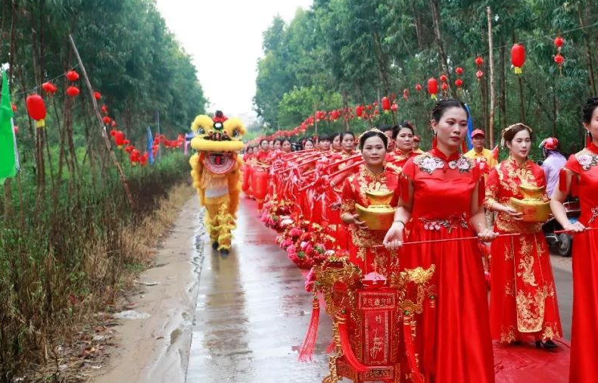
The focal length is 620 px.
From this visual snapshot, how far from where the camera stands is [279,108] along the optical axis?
134ft

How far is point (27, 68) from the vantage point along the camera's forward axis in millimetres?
12651

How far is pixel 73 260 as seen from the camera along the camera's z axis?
5679mm

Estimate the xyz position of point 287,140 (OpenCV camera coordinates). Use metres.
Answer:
(-0.27, -1.22, 14.88)

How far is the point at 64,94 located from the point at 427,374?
1304 centimetres

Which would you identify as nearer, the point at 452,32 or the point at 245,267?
the point at 245,267

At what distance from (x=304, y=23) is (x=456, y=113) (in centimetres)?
3019

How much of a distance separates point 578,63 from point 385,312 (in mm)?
10609

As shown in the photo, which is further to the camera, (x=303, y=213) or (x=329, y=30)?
(x=329, y=30)

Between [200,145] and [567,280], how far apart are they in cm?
471

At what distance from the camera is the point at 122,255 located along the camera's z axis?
703 cm

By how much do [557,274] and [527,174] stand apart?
2.73 meters

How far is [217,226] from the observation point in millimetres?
8683

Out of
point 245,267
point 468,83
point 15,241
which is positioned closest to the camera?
point 15,241

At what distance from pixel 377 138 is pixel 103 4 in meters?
10.4

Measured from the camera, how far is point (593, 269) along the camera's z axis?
2955 mm

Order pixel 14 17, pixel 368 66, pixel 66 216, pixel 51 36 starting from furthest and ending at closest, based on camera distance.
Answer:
pixel 368 66 > pixel 51 36 > pixel 14 17 > pixel 66 216

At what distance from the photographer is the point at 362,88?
79.2 ft

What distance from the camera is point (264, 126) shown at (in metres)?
52.8

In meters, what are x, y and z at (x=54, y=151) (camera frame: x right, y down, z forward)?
(-10.47, -1.74, 27.42)

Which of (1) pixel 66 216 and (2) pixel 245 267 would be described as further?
(2) pixel 245 267

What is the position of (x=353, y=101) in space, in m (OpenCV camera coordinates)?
(2.69, -4.37, 30.14)

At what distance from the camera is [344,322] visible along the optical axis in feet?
8.59
